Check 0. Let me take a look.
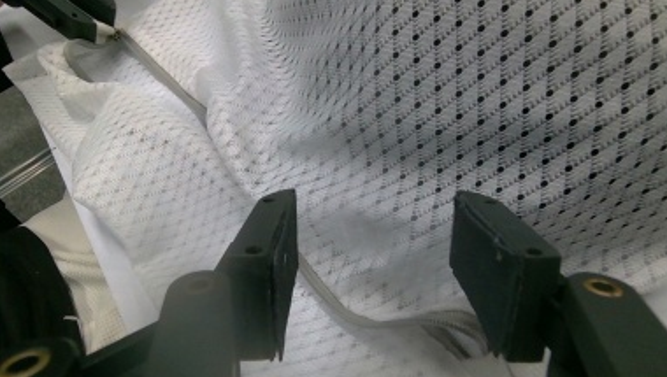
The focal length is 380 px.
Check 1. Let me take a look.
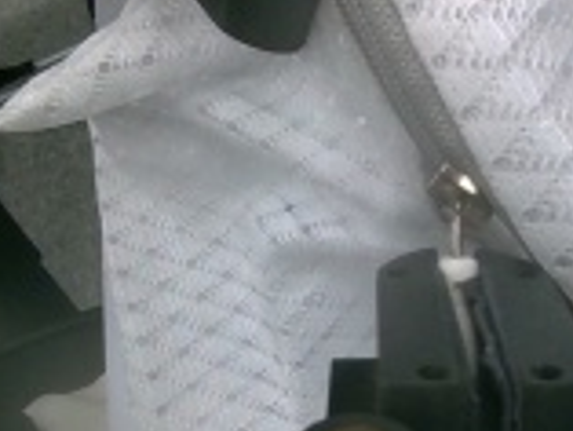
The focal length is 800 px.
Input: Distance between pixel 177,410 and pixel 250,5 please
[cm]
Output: 8.6 centimeters
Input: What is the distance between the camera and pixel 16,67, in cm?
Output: 141.6 centimeters
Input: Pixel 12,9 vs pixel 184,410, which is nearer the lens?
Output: pixel 184,410
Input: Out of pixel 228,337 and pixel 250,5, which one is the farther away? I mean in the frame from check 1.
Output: pixel 228,337
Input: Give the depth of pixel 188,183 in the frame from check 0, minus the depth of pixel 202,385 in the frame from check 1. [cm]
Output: 3.1 centimeters
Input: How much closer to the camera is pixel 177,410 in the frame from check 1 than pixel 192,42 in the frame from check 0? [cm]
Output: 10.2 centimeters
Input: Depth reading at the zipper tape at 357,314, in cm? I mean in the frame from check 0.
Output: 15.0 centimeters
